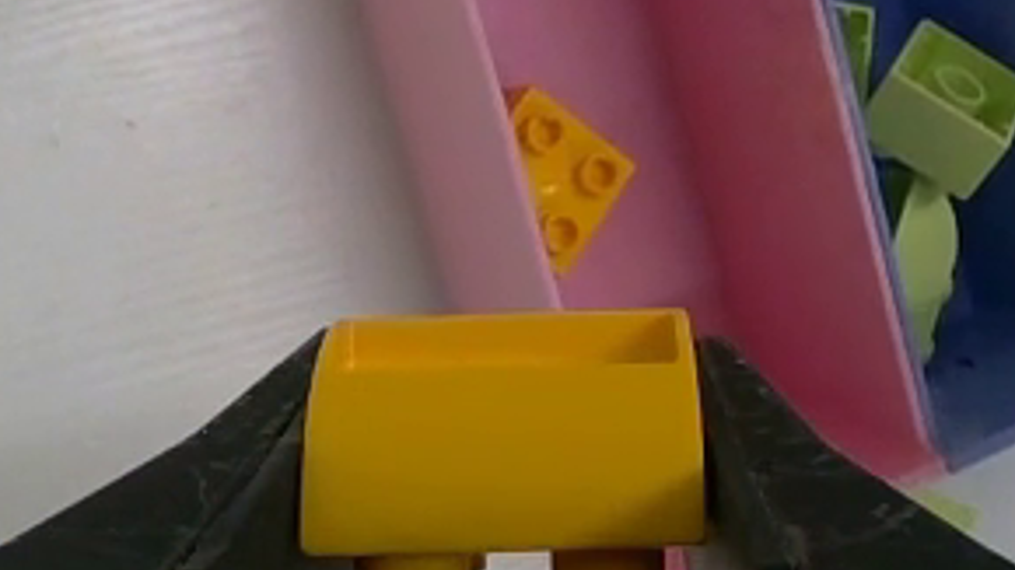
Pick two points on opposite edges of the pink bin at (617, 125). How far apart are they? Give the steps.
Physical size ~ 9.6 cm
Endpoints: (417, 180), (843, 65)
Size in pixels = sqrt((843 - 417)**2 + (180 - 65)**2) = 441 px
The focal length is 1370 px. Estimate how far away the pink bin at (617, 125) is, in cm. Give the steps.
Depth = focal length * physical size / size in pixels = 1370 * 9.6 / 441 = 29.8 cm
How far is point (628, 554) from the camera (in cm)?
11.7
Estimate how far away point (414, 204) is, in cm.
31.9
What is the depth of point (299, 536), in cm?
10.9
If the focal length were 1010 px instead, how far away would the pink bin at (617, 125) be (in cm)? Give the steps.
Depth = focal length * physical size / size in pixels = 1010 * 9.6 / 441 = 22.0 cm
